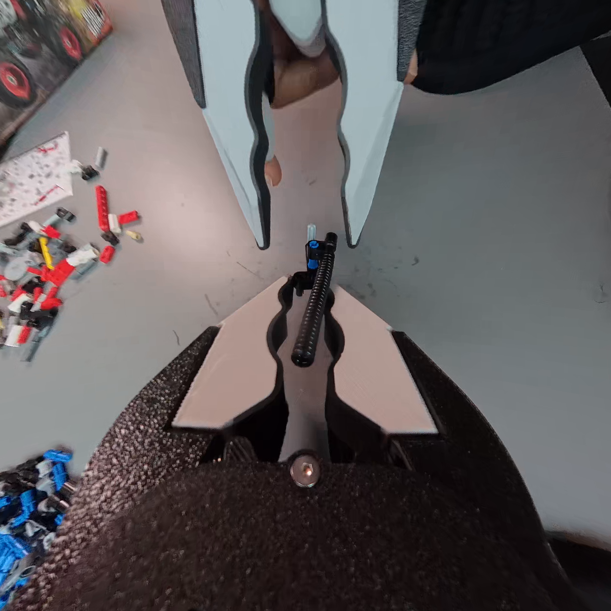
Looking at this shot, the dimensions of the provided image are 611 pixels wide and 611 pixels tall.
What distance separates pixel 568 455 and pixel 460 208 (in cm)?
14.7

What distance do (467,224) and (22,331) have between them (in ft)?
1.121

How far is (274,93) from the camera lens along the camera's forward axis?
0.150 metres

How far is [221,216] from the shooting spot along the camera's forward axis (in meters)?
0.211

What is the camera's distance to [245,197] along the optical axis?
12.3cm

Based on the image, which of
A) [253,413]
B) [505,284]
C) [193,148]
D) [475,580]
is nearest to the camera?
[475,580]

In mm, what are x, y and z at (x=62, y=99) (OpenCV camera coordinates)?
(-306, -260, 323)

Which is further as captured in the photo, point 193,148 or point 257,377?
point 193,148

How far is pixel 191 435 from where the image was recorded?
2.44 inches

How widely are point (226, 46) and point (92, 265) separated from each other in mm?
204

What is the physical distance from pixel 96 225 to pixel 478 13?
0.365 m

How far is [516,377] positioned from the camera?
134mm

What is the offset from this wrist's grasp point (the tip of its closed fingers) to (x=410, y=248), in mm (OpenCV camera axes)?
(70, -24, 18)

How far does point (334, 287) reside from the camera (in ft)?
0.401

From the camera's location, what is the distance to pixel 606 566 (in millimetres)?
99

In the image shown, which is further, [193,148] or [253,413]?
[193,148]

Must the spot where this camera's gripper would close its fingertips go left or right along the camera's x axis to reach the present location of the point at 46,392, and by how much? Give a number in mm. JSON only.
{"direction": "left", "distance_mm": 188}

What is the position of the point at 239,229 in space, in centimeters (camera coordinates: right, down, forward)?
(-5.2, -6.0, 20.3)

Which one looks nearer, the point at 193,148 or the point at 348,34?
the point at 348,34

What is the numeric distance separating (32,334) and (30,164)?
0.218m

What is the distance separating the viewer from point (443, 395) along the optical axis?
0.235ft

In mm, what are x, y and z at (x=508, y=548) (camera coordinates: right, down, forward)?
(33, 40, 42)

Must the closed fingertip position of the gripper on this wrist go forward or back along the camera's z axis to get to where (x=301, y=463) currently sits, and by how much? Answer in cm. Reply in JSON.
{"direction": "back", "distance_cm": 9.9}

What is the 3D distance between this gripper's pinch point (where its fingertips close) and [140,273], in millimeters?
145

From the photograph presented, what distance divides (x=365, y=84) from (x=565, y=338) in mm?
158

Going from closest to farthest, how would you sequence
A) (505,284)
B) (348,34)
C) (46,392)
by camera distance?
(348,34), (505,284), (46,392)

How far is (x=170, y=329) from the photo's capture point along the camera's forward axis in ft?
0.607
